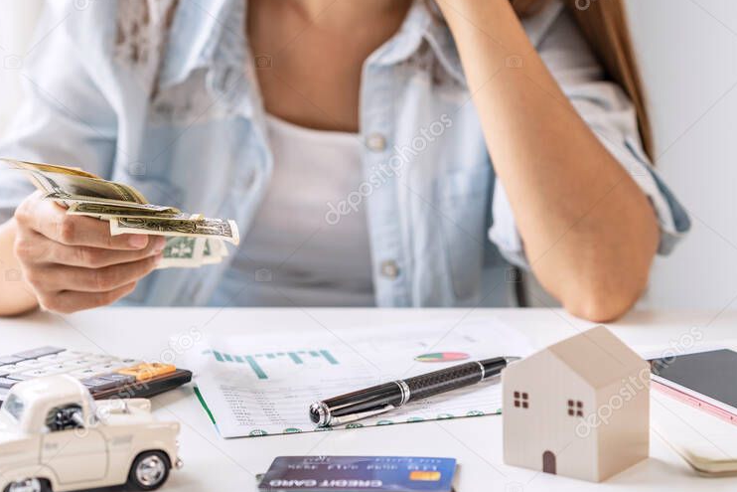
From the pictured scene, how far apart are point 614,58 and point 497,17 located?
0.90 feet

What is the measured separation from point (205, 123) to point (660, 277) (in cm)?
125

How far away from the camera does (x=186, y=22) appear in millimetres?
1363

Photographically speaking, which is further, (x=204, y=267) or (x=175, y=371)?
(x=204, y=267)

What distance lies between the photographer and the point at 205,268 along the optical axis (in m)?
1.35

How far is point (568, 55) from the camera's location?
141 centimetres

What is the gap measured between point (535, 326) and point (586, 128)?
0.29 meters

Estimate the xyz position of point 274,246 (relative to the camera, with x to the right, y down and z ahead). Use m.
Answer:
(-0.14, 0.00, 1.39)

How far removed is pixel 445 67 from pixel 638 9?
2.75 ft

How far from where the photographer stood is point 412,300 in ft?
4.49

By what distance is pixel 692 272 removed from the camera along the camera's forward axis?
7.03 feet

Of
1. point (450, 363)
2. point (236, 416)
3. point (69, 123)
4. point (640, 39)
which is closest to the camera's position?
point (236, 416)

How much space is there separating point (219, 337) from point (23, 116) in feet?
1.82

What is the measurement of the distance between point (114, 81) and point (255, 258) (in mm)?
328

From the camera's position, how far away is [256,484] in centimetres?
58

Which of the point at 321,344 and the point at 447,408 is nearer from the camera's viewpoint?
the point at 447,408

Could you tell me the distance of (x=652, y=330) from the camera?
101cm

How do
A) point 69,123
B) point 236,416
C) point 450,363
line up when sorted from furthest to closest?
point 69,123 → point 450,363 → point 236,416

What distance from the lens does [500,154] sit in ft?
3.77

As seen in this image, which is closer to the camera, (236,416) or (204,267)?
(236,416)

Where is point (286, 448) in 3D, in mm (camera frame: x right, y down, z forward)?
(-56, 139, 640)

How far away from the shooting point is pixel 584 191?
44.6 inches

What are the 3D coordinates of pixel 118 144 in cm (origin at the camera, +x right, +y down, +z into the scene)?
(-36, -14, 131)
